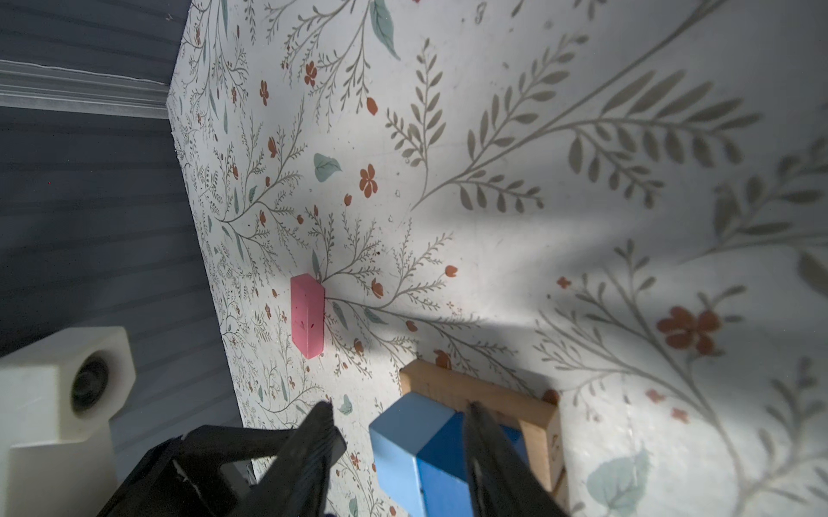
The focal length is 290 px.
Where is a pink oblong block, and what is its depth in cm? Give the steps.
Location: (306, 289)
Edge pixels: (307, 274), (307, 358)
Span in the image = 358 - 274 = 84 px
True span ≈ 6.6 cm
Distance from the camera = focal length * true span / span in the image = 290 * 6.6 / 84 = 22.8 cm
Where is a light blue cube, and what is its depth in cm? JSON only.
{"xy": [412, 421], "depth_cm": 12.9}
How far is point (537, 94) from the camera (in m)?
0.097
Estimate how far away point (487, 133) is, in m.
0.112
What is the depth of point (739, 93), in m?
0.067
